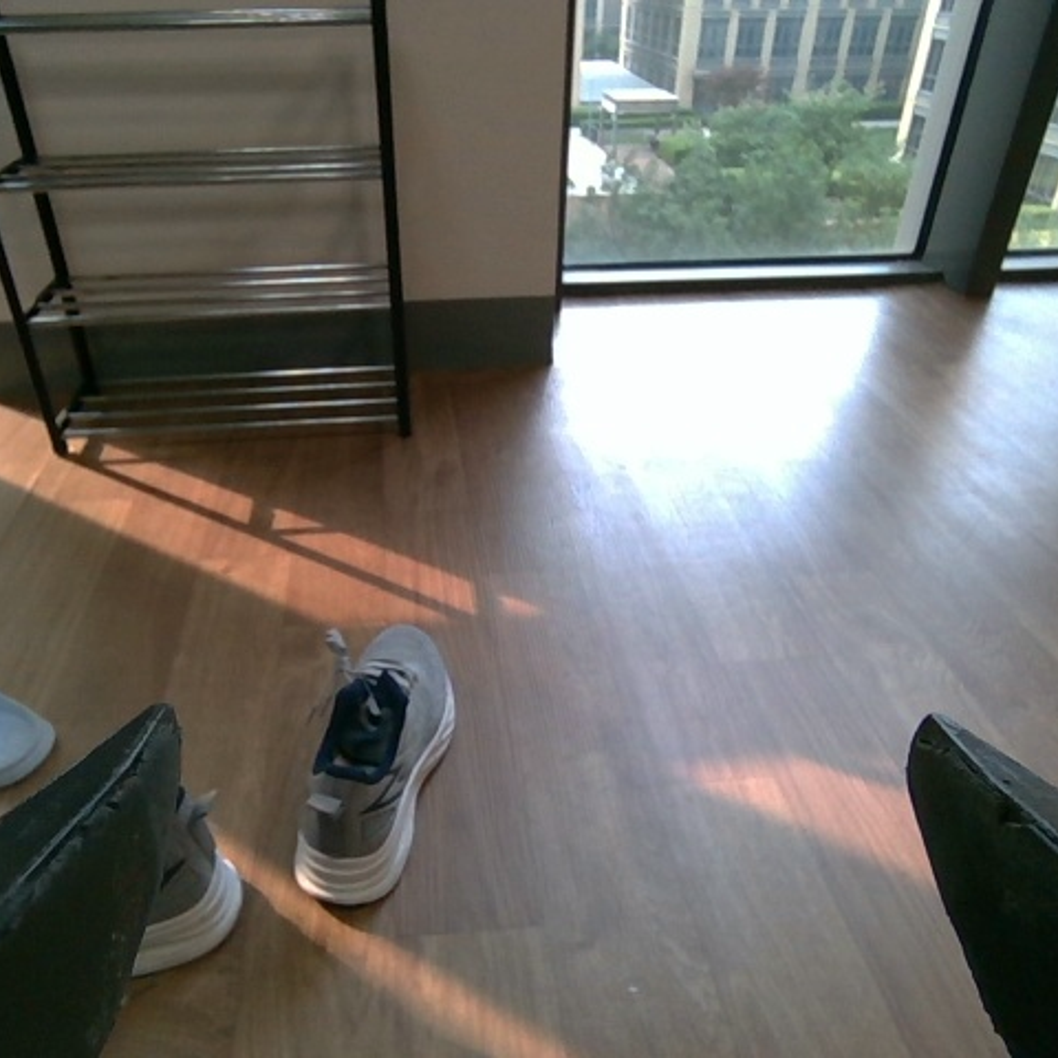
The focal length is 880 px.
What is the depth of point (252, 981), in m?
0.597
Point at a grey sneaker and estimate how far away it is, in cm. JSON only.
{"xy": [393, 717], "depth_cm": 61.6}
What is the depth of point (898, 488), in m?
1.127
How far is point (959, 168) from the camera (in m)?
1.639
